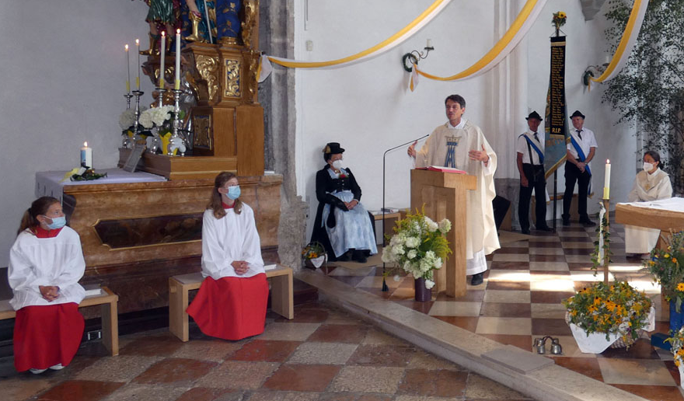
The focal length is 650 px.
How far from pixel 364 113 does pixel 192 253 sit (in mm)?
3555

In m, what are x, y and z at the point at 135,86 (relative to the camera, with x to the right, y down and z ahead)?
(-2.29, -1.26, 7.17)

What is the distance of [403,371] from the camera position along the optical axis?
14.3 ft

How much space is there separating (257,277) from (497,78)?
6.33m

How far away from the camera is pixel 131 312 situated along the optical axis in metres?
5.37

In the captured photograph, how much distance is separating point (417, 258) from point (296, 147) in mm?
2384

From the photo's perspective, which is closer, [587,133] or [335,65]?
[335,65]

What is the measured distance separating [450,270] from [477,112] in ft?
16.0

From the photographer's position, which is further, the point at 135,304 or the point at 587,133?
the point at 587,133

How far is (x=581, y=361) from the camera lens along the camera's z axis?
13.8ft

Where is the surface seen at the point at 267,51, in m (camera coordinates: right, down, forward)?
(-0.78, -1.57, 6.81)

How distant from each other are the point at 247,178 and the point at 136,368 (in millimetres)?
2124

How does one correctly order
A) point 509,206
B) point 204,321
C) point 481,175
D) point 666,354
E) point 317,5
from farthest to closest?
1. point 509,206
2. point 317,5
3. point 481,175
4. point 204,321
5. point 666,354

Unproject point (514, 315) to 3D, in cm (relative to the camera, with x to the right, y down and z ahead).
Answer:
(140, 93, 527)

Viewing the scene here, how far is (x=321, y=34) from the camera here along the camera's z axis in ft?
25.9

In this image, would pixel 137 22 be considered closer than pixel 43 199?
No

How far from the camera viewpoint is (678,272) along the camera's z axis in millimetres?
4213

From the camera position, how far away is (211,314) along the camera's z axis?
5.07m

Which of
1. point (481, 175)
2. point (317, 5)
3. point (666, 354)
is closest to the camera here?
point (666, 354)

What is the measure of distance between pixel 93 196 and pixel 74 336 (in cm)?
118

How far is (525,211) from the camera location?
9.65 m

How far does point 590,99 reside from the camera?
38.9ft

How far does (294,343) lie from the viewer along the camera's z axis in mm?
4946
